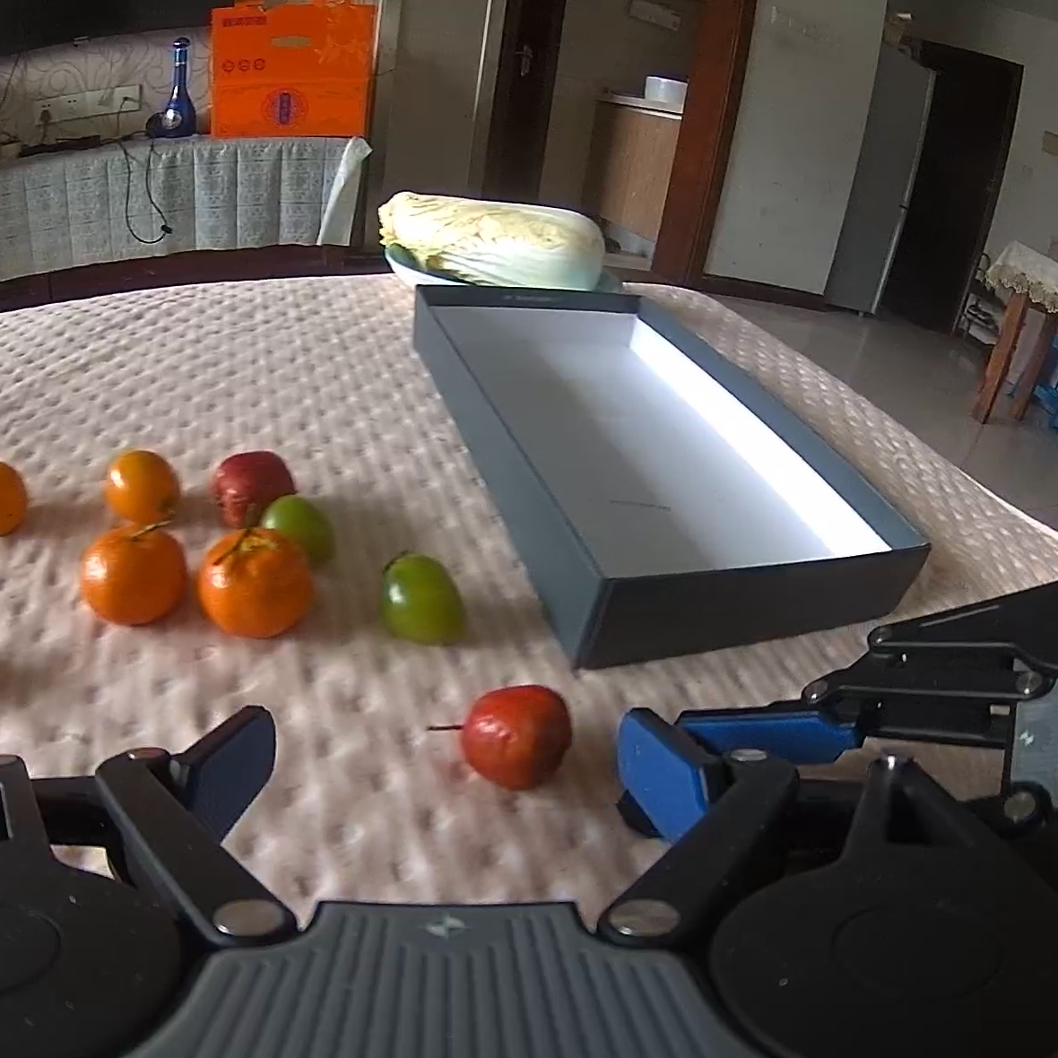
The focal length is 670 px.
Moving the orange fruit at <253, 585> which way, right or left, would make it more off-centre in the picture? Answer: left
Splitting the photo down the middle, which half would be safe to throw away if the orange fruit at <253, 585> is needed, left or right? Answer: right
